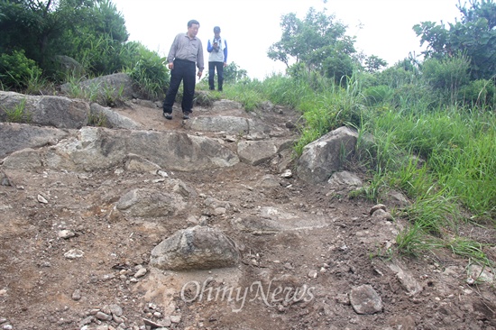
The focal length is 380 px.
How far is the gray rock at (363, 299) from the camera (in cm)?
233.0
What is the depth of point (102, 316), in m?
2.133
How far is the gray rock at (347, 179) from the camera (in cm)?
373.4
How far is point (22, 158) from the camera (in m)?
3.559
